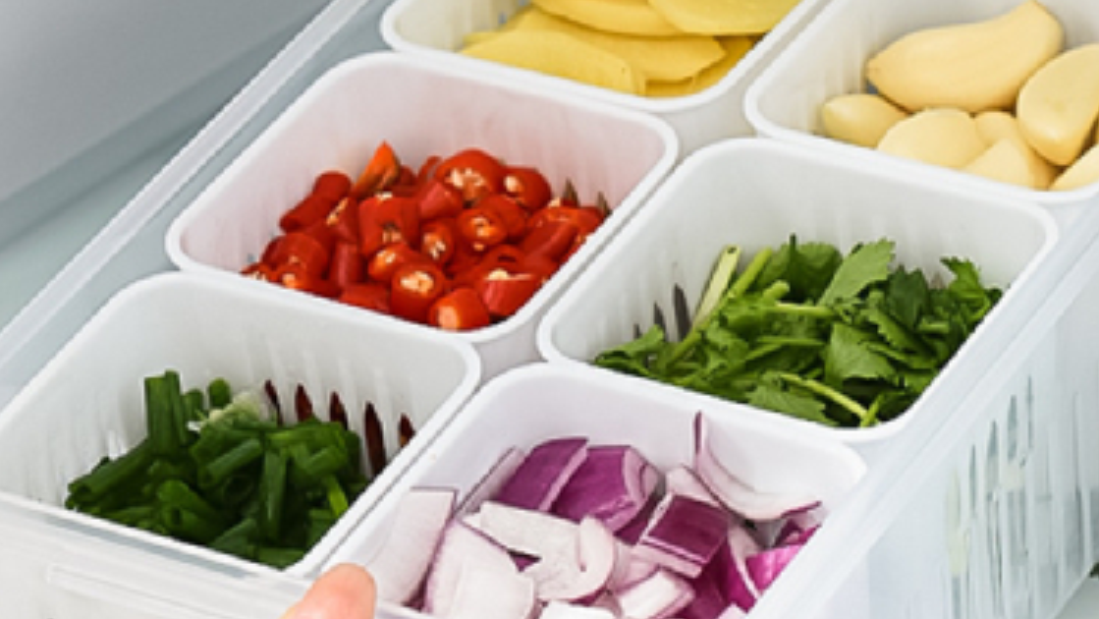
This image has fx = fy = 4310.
Width across the peeled garlic clove at <967, 60>, please.
0.020 m
what depth is the peeled garlic clove at <967, 60> at
0.970 m
How much does the peeled garlic clove at <967, 60> measure along its longest side?
0.044 m
